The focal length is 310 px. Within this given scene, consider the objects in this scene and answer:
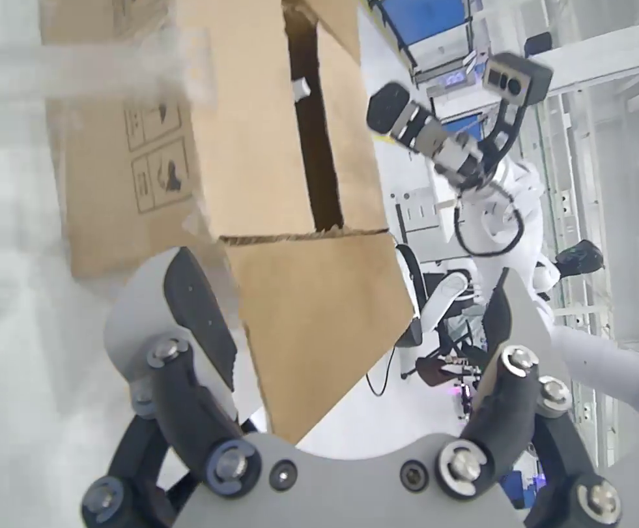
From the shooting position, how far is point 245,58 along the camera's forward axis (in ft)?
0.697

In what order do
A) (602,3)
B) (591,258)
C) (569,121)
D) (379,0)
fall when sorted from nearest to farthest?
1. (591,258)
2. (379,0)
3. (602,3)
4. (569,121)

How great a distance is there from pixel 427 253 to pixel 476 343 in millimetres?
884

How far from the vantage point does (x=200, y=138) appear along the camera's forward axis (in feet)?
0.555

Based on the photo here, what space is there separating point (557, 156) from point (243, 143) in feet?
23.800

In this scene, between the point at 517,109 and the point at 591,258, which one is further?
the point at 591,258

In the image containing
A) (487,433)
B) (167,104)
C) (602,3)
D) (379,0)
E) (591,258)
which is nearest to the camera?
(487,433)

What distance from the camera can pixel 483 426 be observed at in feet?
0.216

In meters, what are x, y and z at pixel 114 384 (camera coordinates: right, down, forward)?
(-0.170, 0.100, 0.267)

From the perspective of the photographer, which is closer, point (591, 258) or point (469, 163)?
point (469, 163)

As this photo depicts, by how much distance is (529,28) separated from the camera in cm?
461.1

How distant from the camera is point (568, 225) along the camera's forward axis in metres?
5.501

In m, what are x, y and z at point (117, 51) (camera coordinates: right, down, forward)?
(-0.124, -0.129, 0.190)

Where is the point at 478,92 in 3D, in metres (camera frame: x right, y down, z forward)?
(2.764, -3.002, 5.067)

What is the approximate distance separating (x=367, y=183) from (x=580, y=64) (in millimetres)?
5956

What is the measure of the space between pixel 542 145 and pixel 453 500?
741.1cm

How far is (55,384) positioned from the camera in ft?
0.770

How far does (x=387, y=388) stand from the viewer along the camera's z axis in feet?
7.697

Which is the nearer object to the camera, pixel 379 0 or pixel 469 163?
pixel 469 163

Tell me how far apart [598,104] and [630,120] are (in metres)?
0.621

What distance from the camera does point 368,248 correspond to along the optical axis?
1.168ft

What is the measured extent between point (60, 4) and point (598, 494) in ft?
1.248

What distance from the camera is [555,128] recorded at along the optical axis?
533.8cm
